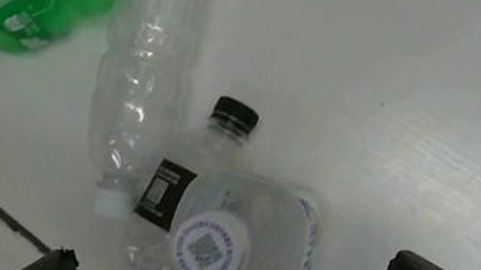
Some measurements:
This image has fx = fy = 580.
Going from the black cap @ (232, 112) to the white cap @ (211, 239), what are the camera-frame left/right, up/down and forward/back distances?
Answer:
Left 0.6 cm, down 7.0 cm and back 16.9 cm.
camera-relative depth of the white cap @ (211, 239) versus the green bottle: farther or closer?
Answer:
Closer.
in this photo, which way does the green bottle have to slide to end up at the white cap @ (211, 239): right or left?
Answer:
Right.
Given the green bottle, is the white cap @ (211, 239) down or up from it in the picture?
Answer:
Down.
